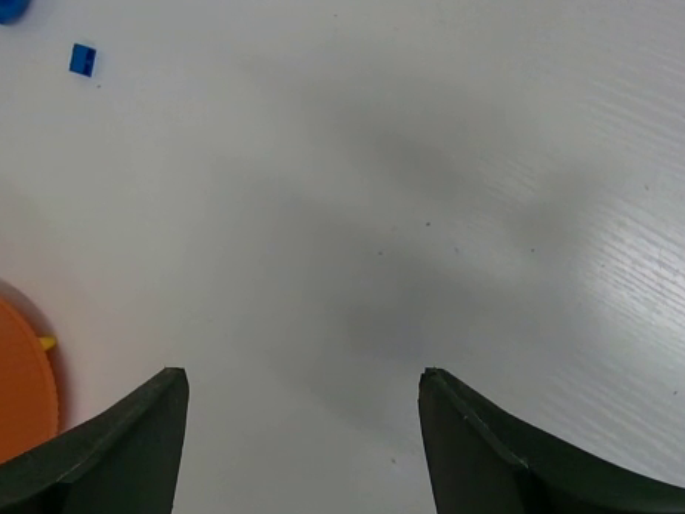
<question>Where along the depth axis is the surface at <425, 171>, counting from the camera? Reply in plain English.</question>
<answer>The depth is 27.3 centimetres.</answer>
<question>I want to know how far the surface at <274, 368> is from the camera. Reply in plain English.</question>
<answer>The camera is 30.3 centimetres from the surface at <274, 368>.</answer>
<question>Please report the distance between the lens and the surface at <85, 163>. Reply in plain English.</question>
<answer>Its depth is about 33.7 centimetres.</answer>
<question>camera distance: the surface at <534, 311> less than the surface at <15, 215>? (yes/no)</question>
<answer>Yes</answer>
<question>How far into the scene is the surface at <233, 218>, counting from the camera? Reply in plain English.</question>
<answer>30.6 centimetres from the camera.</answer>
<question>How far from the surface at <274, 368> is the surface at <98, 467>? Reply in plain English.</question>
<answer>About 22.1 centimetres, straight-line.</answer>
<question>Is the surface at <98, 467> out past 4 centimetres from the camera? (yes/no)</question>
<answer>Yes</answer>
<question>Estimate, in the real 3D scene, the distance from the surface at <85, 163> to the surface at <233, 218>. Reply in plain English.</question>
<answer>I'd say 10.4 centimetres.</answer>
